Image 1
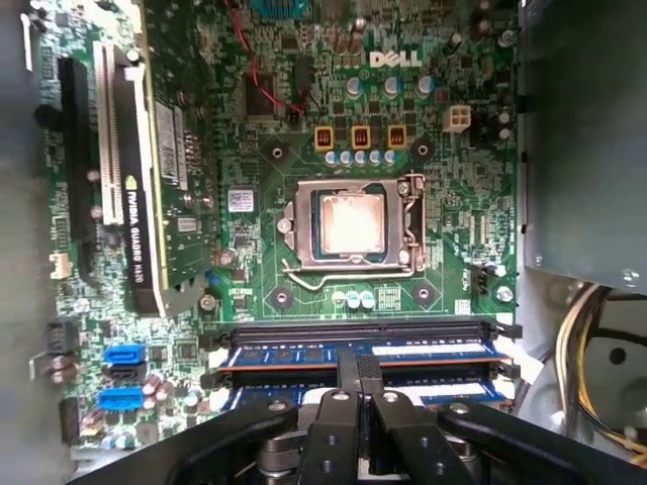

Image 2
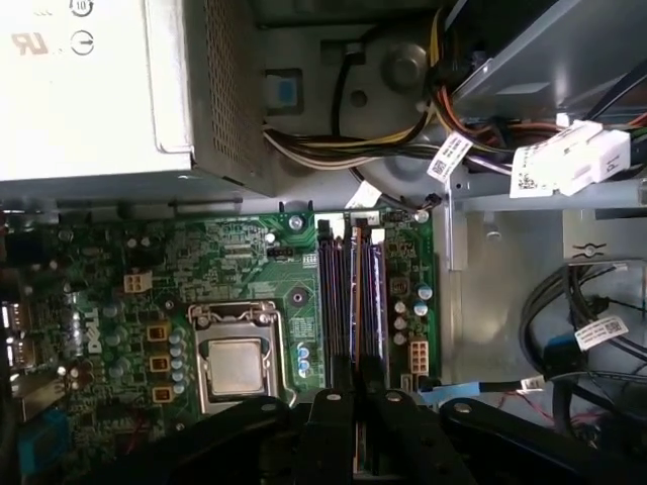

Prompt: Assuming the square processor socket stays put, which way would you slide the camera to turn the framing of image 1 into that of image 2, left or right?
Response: right

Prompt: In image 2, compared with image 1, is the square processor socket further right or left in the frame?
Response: left

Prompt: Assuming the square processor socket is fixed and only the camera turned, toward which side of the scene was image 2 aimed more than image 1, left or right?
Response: right

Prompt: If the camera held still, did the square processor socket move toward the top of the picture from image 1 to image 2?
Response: no

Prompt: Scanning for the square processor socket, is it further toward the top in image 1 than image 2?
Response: yes

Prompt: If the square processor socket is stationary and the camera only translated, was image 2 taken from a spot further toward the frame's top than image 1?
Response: yes

